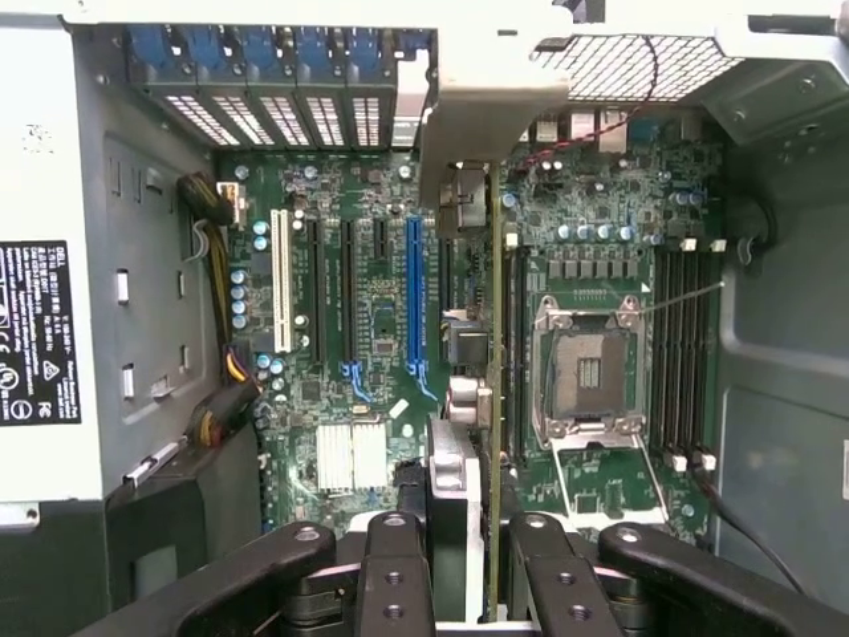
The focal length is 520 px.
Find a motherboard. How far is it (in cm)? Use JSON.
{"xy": [364, 308], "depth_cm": 33.1}
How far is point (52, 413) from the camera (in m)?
0.182
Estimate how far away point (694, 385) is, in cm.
35.2
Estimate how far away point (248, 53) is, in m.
0.202
